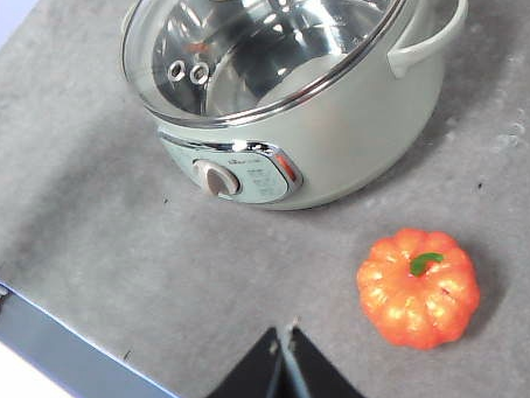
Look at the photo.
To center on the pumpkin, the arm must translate right.
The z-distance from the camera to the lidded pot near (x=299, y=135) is three hundred sixty millimetres.
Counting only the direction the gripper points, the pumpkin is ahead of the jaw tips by one hundred ninety millimetres.
